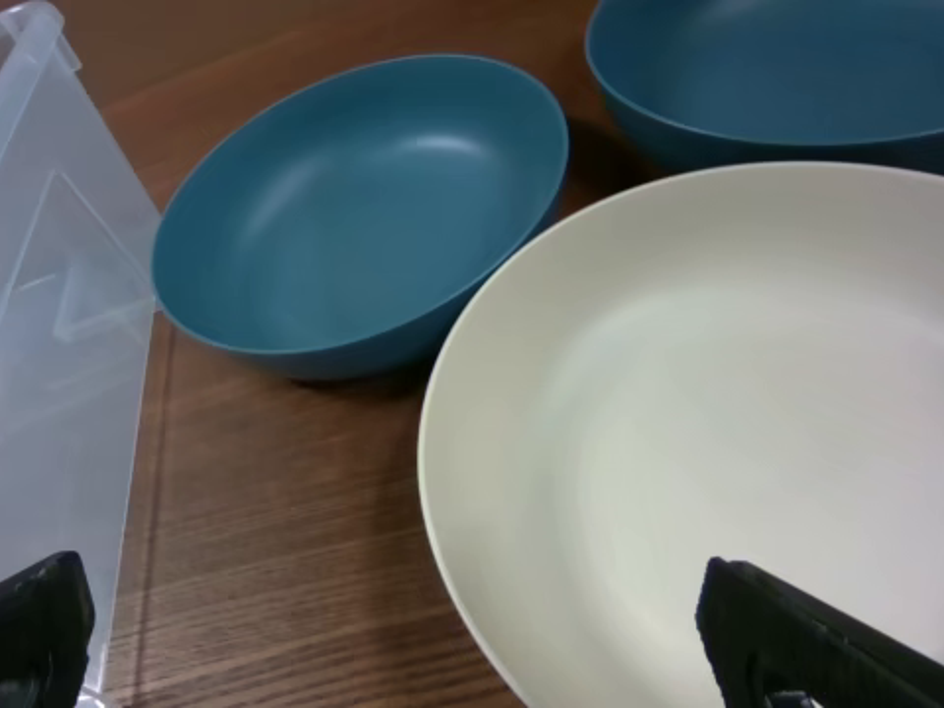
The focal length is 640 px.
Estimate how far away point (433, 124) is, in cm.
35.2
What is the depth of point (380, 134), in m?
0.364
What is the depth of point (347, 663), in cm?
21.1
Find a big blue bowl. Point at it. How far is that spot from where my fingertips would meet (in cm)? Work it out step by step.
Where the fingertips would meet: at (409, 585), depth ≈ 9.5 cm
Big blue bowl: at (358, 207), depth ≈ 35.0 cm
Ahead = object depth - fingertip depth = 35.0 - 9.5 = 25.5 cm
Right of the fingertips ≈ -2.8 cm
Down from the fingertips ≈ -11.4 cm
Distance = sqrt(ahead^2 + right^2 + down^2) = sqrt(25.5^2 + (-2.8)^2 + (-11.4)^2) = 28.1 cm
